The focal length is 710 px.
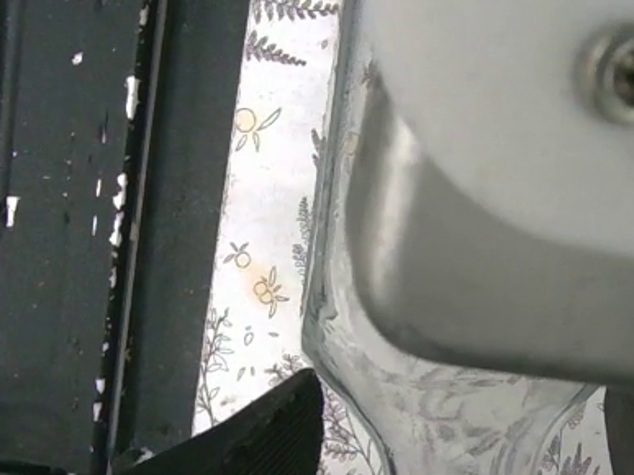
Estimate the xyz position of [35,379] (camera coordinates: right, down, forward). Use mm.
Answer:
(-104, 54, 291)

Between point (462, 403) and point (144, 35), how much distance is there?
21.1 centimetres

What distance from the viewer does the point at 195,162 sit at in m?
0.284

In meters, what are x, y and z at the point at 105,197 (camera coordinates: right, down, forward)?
(-0.075, -0.014, 0.285)

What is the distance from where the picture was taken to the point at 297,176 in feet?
0.916

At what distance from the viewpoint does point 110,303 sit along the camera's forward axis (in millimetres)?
288

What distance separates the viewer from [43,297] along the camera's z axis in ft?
0.947

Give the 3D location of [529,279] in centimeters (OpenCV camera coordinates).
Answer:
(1.3, 0.3, 4.3)

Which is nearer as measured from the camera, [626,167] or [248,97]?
[626,167]

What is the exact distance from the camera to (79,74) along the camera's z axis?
28.2 centimetres

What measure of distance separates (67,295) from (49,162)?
0.049 metres

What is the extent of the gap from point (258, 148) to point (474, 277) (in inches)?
9.50

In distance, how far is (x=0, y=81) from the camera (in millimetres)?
285

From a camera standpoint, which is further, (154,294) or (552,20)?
(154,294)

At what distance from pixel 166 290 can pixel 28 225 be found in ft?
0.173

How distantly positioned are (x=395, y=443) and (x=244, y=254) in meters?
0.172

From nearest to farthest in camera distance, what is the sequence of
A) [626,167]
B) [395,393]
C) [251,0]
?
[626,167], [395,393], [251,0]

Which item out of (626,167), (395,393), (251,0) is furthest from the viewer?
(251,0)

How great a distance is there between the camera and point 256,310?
284mm

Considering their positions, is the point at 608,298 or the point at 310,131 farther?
the point at 310,131

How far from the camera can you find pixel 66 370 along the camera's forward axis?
0.290 m

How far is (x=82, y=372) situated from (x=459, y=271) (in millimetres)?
269

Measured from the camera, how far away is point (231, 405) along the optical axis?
288mm
